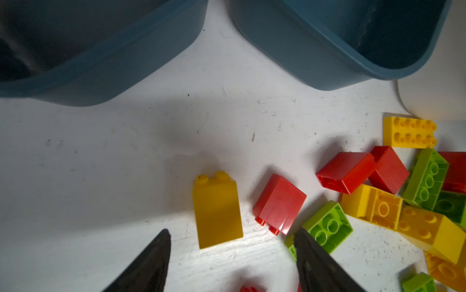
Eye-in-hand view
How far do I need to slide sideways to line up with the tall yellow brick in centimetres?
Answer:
1.0 centimetres left
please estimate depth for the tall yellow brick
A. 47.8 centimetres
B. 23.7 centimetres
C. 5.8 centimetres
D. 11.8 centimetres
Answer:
D.
